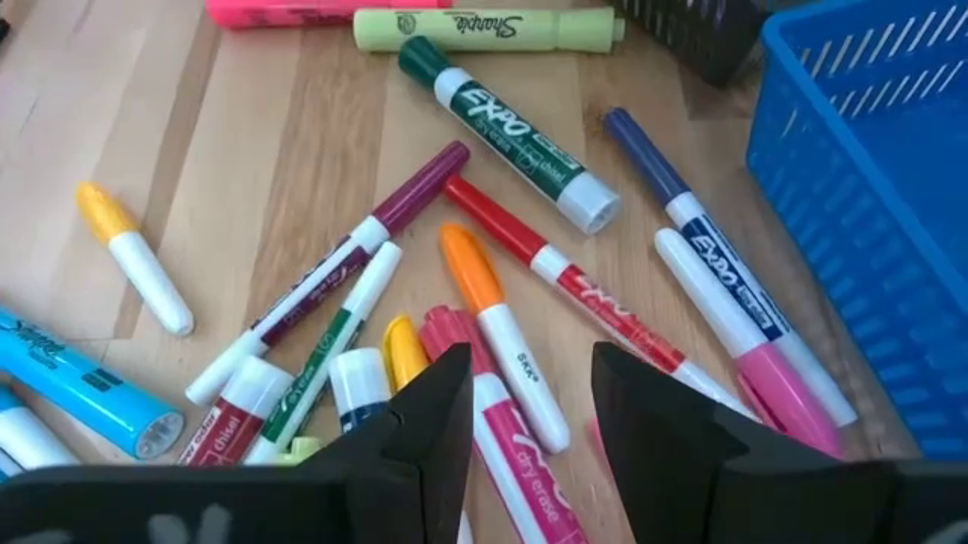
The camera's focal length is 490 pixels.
Q1. To have a horizontal scan of the image reach the yellow-capped marker near (112, 224) before the pink-red marker near (519, 239), should it begin at the right or left edge?
A1. left

Q2. To push the blue perforated plastic basket near (888, 50) off the nearer of the photo's left and right edges, which side of it do I poke, right or left?
A2. left

Q3. If you cut the picture in two and binned the half with the yellow-capped marker near (112, 224), which half, right or left, did you bin?
A3. left

Q4. Would the blue perforated plastic basket near (888, 50) be right of centre in a horizontally flipped copy of this image?
A4. no

